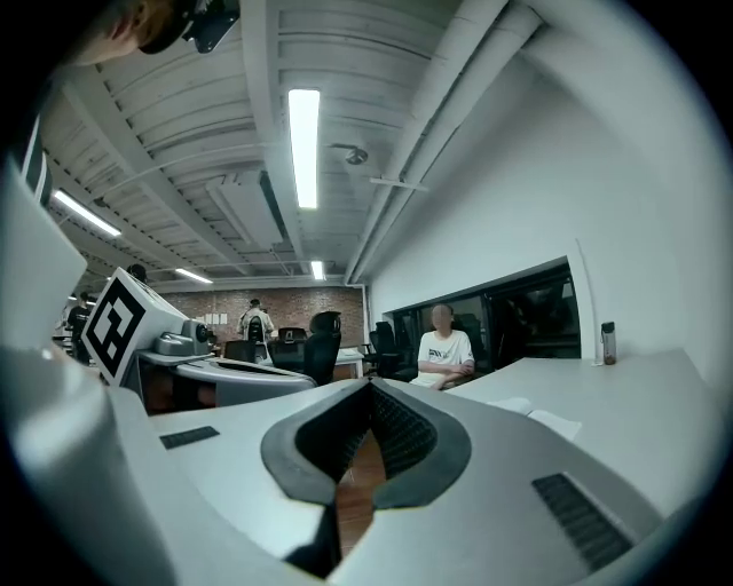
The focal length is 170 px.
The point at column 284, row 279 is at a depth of 4.11 metres.
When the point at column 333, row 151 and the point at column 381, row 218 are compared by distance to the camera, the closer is the point at column 333, row 151.
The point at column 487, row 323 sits 1.55 metres from the camera.
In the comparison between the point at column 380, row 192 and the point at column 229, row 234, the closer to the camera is the point at column 380, row 192.
